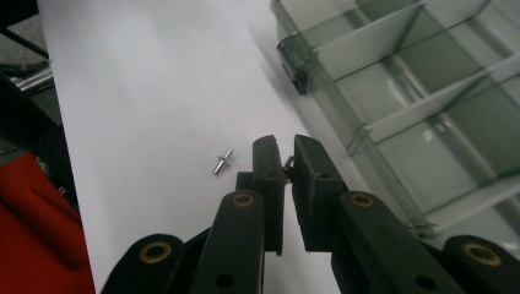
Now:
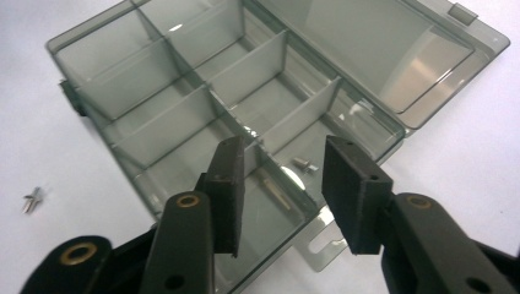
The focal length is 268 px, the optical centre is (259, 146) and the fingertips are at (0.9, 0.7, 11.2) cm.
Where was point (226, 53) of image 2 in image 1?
[452, 34]
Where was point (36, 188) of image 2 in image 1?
[230, 150]
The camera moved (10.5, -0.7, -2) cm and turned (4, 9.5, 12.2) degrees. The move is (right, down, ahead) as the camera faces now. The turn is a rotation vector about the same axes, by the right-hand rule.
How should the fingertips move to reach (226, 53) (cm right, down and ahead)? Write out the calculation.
Same point in image 1: (452, 34)
Lens distortion: small
With the camera's turn undone = (452, 34) rotated by (-4, -9.5, -12.2) degrees = (365, 35)
Disparity in x = 365 - 226 = 139 px
Pixels from centre = 365 - 259 = 106 px
Depth = (focal length * move right - pixels from centre * move ahead) / disparity = (268 * 10.5 - 106 * (-2)) / 139 = (2814 - (-212)) / 139 = 3026 / 139 = 21.8 cm
Right of the camera = (x - centre x) * depth / focal length = (226 - 259) * 21.8 / 268 = -2.7 cm
Down from the camera = (y - centre y) * depth / focal length = (53 - 146) * 21.8 / 268 = -7.6 cm
From the fingertips = (right, down, depth) - fingertips = (-2.7, -7.6, 21.8) - (0.9, 0.7, 11.2) = (-3.6, -8.3, 10.6) cm
Is that point where the fingertips would close? no
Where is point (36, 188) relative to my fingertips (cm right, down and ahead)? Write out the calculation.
Same point in image 1: (230, 150)
Lens distortion: small
With the camera's turn undone = (230, 150) rotated by (-4, -9.5, -12.2) degrees = (188, 180)
Disparity in x = 188 - 36 = 152 px
Pixels from centre = 188 - 259 = -71 px
Depth = (focal length * move right - pixels from centre * move ahead) / disparity = (268 * 10.5 - (-71) * (-2)) / 152 = (2814 - 142) / 152 = 2672 / 152 = 17.6 cm
Right of the camera ≈ -14.8 cm
Down from the camera ≈ 2.8 cm
From the fingertips = (right, down, depth) - fingertips = (-14.8, 2.8, 17.6) - (0.9, 0.7, 11.2) = (-15.7, 2.1, 6.4) cm
Is that point where the fingertips would close? no
